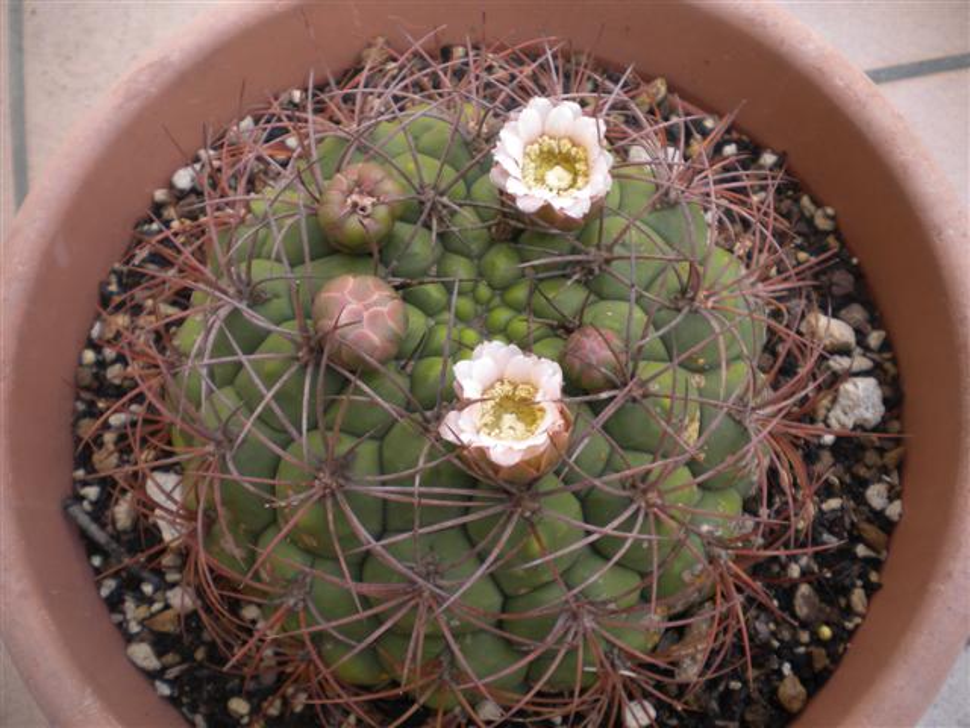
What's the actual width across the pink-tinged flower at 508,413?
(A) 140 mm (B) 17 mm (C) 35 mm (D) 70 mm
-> C
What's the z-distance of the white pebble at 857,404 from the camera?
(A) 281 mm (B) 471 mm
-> B
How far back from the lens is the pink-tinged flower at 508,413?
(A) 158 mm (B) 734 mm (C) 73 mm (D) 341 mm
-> D
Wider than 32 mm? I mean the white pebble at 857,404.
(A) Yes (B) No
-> B
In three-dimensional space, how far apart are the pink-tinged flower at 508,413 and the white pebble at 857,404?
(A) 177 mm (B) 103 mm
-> A
